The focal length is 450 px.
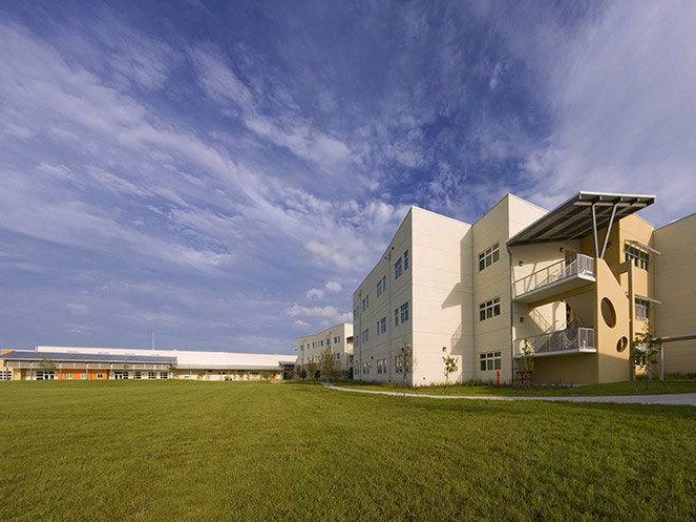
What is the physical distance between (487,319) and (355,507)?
1011 inches

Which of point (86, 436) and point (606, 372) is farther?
point (606, 372)

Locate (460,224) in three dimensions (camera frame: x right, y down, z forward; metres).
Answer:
(8.28, -2.58, 31.47)

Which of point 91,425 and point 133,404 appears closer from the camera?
point 91,425

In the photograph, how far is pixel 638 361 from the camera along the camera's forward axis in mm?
18976

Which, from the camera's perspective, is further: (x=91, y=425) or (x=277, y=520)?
(x=91, y=425)

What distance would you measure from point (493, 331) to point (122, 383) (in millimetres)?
42621

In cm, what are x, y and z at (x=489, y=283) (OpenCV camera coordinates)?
(928, 145, 2796)

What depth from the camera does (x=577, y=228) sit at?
2497 centimetres

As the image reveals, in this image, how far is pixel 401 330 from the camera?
105 ft

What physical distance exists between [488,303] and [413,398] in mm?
13099

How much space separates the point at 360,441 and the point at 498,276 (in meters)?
21.8

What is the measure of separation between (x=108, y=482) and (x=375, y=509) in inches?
123

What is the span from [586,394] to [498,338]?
1090cm

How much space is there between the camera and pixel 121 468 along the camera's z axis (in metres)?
5.96

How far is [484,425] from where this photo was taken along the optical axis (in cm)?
796

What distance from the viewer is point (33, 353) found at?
76.8m

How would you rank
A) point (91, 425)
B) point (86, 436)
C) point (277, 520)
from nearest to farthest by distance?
point (277, 520)
point (86, 436)
point (91, 425)

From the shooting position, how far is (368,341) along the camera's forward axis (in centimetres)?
4635

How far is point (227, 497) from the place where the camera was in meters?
4.63

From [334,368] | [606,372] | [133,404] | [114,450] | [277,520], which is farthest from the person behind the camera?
[334,368]

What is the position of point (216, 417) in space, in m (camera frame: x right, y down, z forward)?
(-3.14, 3.92, 11.71)

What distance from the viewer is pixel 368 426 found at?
8.82 meters
